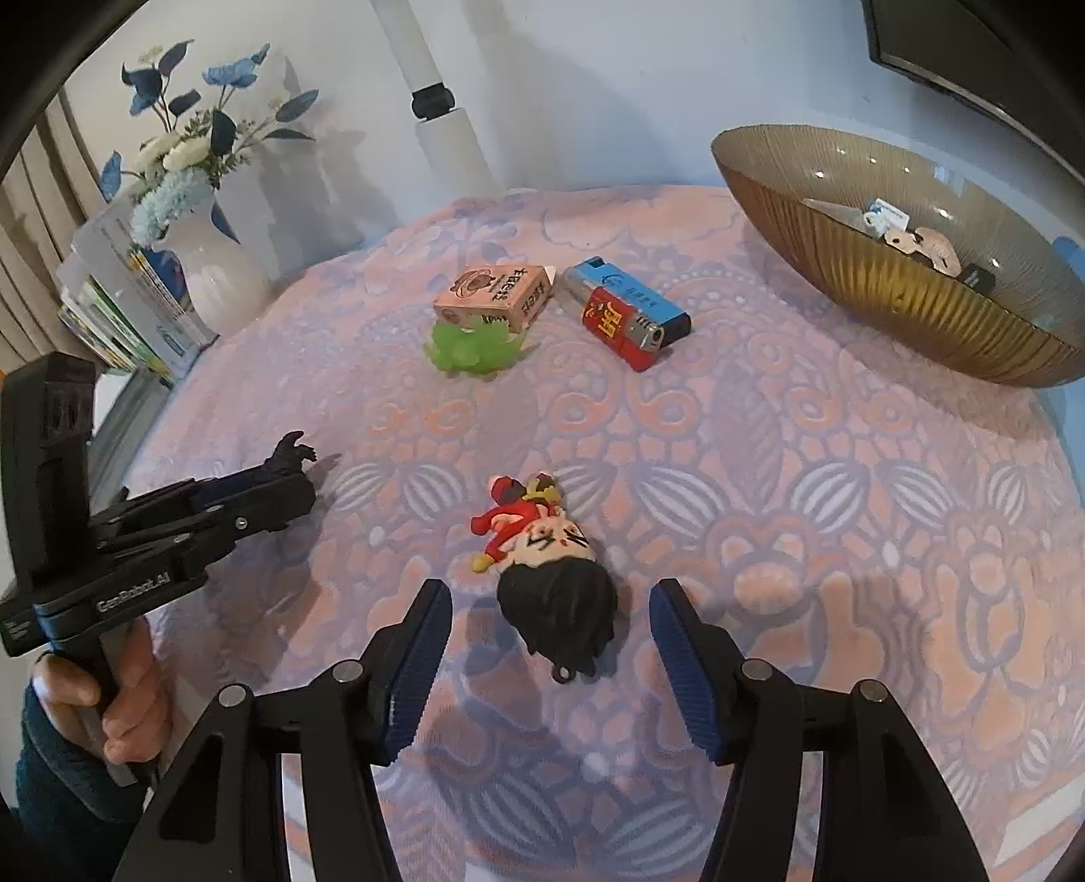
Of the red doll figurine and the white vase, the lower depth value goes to the red doll figurine.
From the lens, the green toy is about 192 mm away.
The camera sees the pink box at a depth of 206 mm.
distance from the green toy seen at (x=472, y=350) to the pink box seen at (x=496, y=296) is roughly 39 mm
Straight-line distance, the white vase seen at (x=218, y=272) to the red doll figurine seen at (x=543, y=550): 449 mm.
